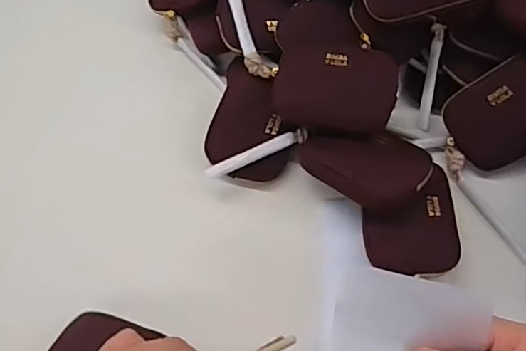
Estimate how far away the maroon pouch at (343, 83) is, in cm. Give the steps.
Edges: (272, 87), (399, 87)
Actual size ≈ 12.2 cm
Apparent size = 399 - 272 = 127 px
Focal length ≈ 510 px
Distance from the camera = focal length * actual size / apparent size = 510 * 12.2 / 127 = 49.0 cm
